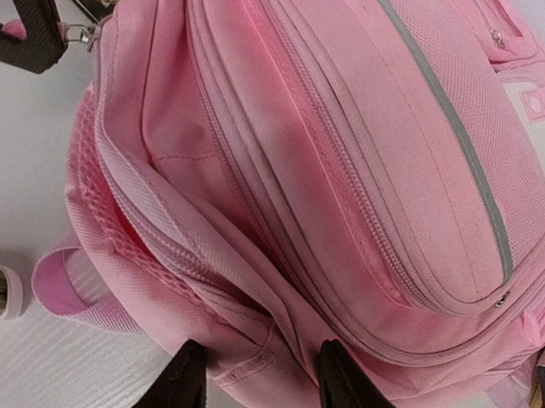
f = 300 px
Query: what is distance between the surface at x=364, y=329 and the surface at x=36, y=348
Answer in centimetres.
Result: Somewhere around 15.8 cm.
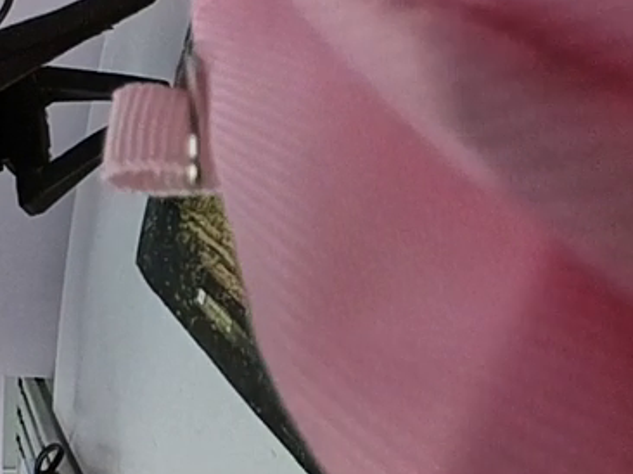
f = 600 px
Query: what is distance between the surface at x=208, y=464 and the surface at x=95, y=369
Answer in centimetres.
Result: Somewhere around 15.9 cm.
